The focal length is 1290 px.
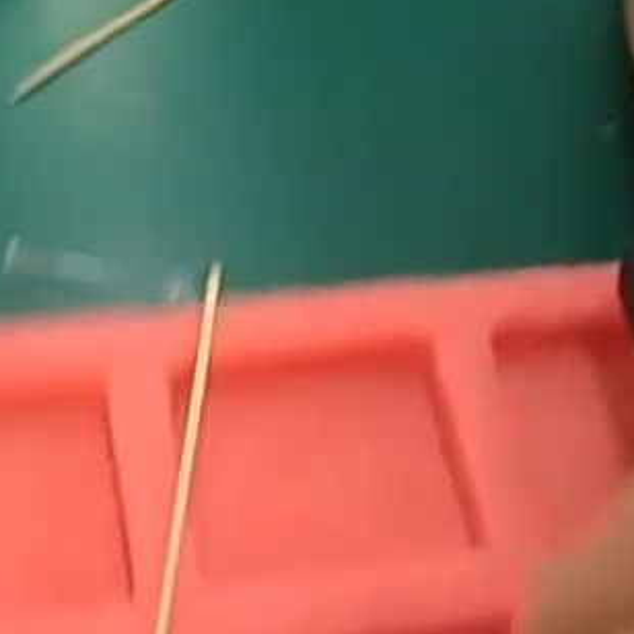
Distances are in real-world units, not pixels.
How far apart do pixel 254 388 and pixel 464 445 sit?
0.166ft

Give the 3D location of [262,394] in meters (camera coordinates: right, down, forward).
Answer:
(-0.013, 0.018, 0.305)

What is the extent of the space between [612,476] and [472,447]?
1.38 inches

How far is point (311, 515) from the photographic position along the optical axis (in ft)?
0.958

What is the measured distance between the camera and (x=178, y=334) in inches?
12.17

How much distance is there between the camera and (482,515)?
29.9cm

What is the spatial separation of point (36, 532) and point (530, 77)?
0.324 meters

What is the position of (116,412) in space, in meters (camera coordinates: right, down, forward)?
(-0.047, 0.022, 0.297)

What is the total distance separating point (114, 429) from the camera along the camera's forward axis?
0.296 meters

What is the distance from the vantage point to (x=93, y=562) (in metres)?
0.280

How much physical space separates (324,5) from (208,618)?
12.37 inches

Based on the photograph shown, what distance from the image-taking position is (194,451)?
0.970 ft

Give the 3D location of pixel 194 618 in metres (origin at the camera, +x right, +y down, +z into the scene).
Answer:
(-0.026, 0.064, 0.276)

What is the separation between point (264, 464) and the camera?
11.67 inches

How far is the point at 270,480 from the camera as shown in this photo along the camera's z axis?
0.967 feet

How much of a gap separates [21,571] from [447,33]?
32.6cm

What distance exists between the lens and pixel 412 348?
316 millimetres
